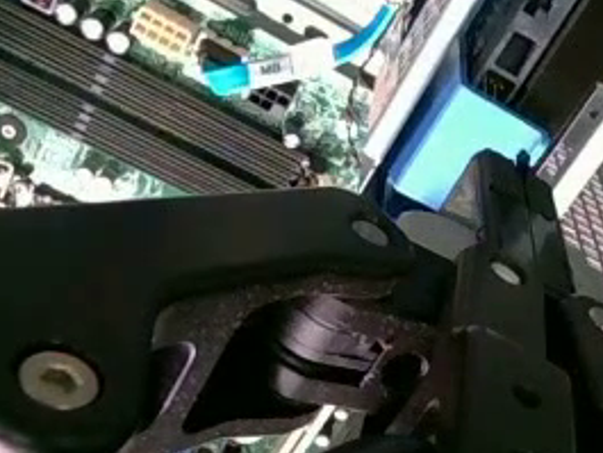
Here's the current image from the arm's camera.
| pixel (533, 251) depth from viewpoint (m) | 0.136 |
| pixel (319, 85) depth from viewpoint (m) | 0.327 |
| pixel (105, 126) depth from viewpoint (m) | 0.341 |
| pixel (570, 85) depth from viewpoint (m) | 0.175 |
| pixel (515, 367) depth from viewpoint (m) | 0.094 |
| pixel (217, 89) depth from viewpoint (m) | 0.283 |
